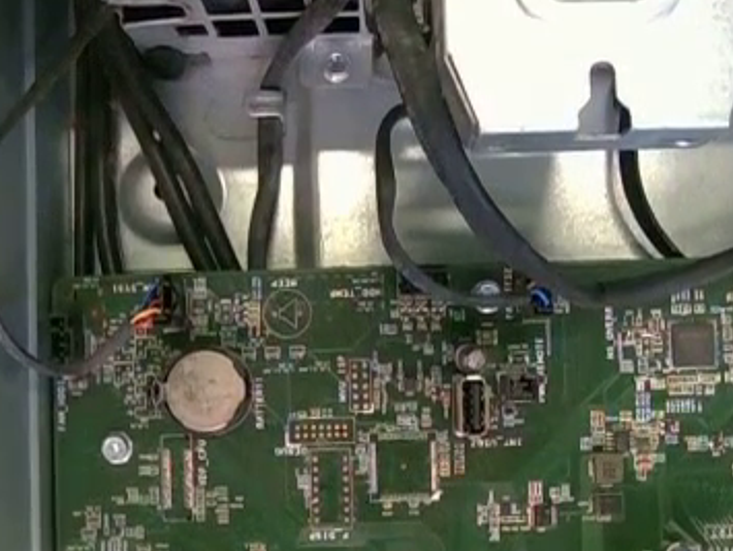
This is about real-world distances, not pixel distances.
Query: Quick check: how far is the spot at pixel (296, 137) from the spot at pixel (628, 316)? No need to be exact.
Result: 0.10 m
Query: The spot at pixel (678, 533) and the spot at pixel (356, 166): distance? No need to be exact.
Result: 0.13 m
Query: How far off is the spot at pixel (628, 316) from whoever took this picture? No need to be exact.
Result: 0.21 m
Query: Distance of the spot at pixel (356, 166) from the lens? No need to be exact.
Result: 0.23 m
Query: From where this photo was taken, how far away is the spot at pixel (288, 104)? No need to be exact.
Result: 0.23 m
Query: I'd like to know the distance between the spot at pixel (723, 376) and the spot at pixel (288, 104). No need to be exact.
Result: 0.13 m
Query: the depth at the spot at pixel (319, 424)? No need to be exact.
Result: 0.20 m
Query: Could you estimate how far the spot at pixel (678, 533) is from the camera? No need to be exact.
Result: 0.20 m
